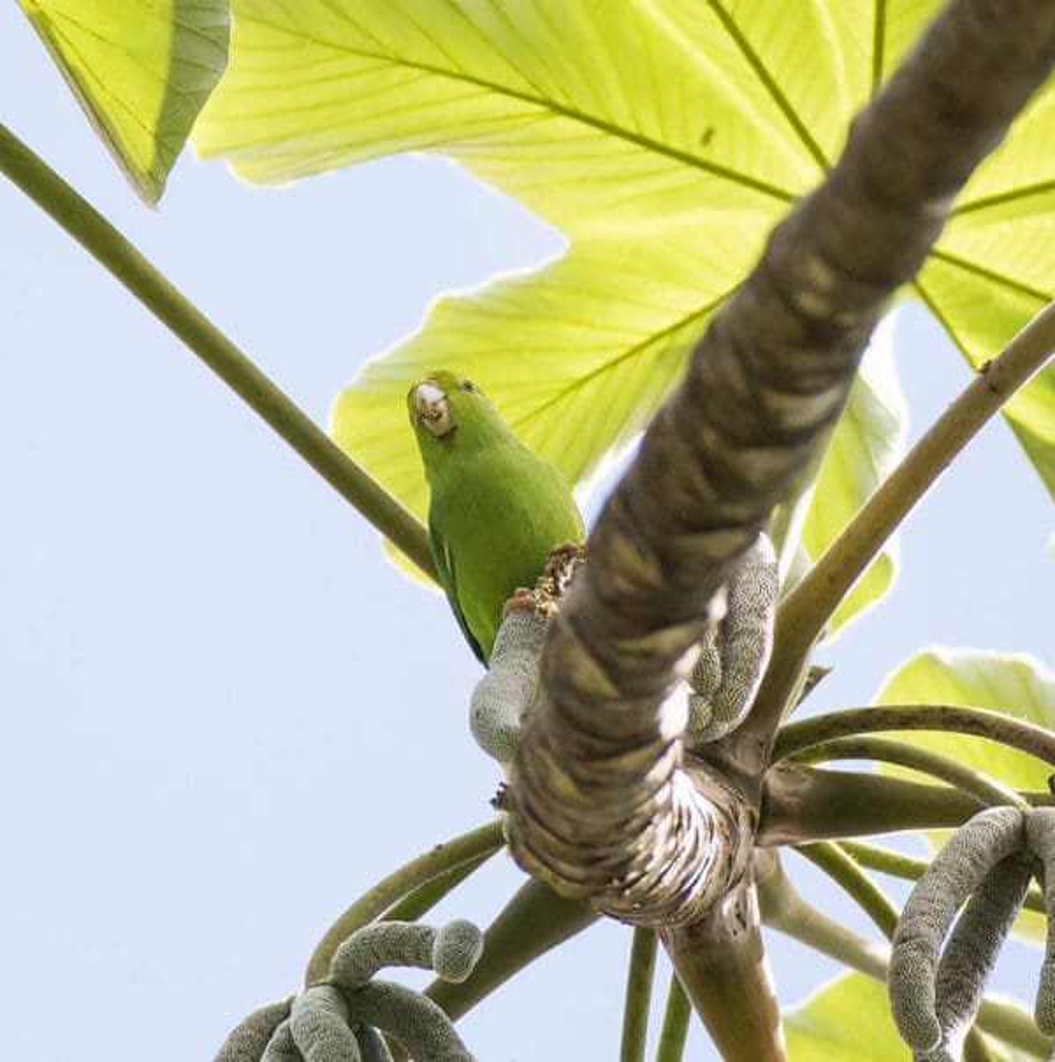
gripper opening for the thin branch at (858,804)	2 cm.
the thin branch at (858,804) camera range	83 cm.
sensor-to-tree stem at (892,514) distance	80 cm.
